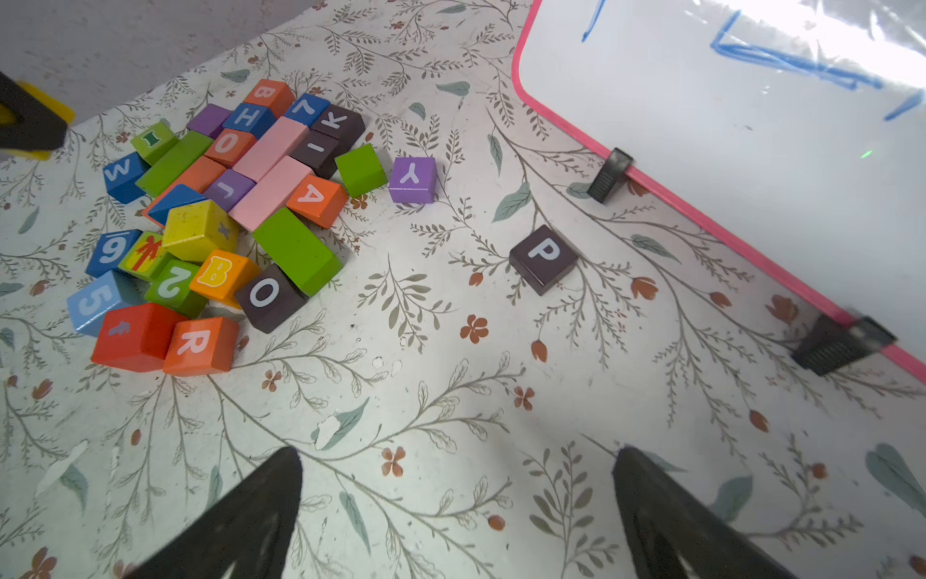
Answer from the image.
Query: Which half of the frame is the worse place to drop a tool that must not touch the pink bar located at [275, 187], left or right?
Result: Left.
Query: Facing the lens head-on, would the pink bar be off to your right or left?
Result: Right.
